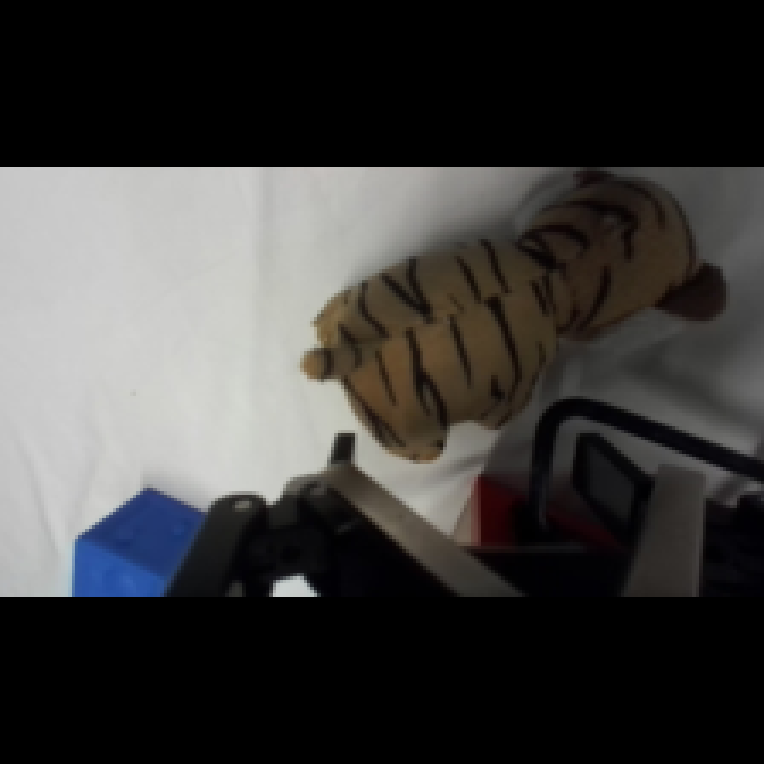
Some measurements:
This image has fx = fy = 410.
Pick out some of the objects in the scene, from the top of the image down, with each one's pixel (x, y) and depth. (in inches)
- tiger plush toy: [434, 342]; 5.3 in
- blue block: [134, 550]; 8.9 in

